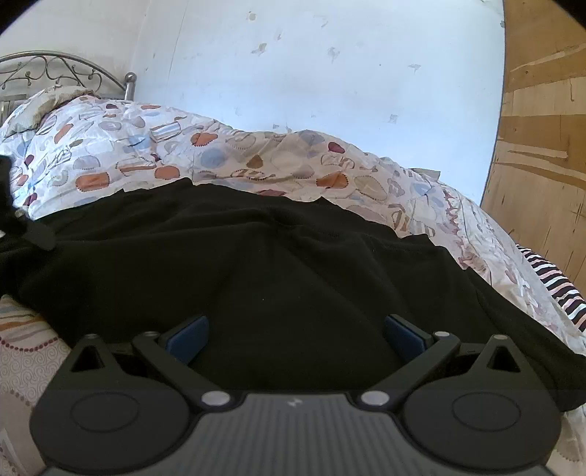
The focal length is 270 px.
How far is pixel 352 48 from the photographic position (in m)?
1.126

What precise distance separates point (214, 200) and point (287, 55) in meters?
1.353

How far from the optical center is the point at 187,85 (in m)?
1.354

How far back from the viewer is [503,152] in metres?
1.048

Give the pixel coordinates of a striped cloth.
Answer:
(557,289)

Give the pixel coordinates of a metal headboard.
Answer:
(55, 73)

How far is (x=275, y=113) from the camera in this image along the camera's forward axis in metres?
1.348

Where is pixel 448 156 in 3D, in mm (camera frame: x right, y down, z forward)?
(836, -535, 1239)

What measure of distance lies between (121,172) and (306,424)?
0.519 meters

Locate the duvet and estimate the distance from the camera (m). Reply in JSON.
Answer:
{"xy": [128, 147], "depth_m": 0.469}

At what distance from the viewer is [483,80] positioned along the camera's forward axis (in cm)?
100.9

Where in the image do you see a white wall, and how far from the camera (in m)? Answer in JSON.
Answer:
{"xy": [293, 73], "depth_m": 1.243}

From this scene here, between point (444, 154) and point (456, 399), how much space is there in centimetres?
153.3

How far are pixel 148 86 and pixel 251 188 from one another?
5.539ft

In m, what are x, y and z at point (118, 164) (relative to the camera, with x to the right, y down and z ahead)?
(-0.340, -0.172, 0.420)

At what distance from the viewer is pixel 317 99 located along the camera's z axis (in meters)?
1.278

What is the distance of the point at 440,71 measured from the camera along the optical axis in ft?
3.500

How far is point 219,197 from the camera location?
336 millimetres

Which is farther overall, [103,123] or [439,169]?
[439,169]

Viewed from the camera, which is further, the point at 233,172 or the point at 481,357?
the point at 233,172

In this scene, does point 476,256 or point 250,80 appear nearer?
point 476,256
